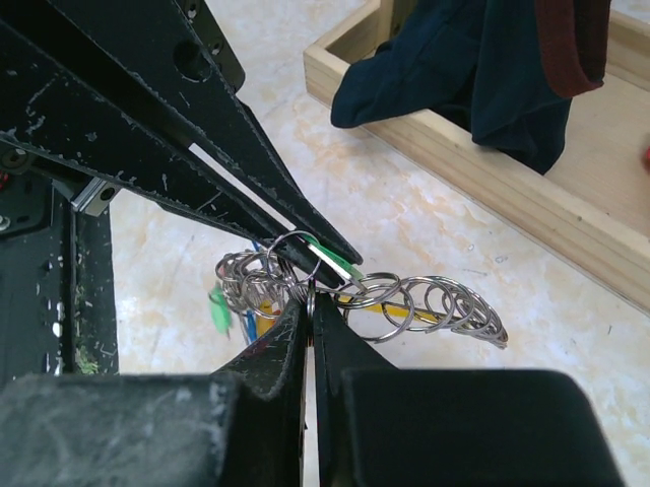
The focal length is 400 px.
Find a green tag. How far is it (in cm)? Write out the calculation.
Location: (217, 309)
Opposite edges: (212, 289), (227, 334)
Span in pixels = sqrt((227 - 212)^2 + (334 - 289)^2) = 47 px
Physical span: about 3.8 cm
Distance = focal length * physical span / span in pixels = 400 * 3.8 / 47 = 32.3 cm
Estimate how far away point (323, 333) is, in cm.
10.2
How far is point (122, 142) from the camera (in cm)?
8.9
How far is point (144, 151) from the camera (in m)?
0.092
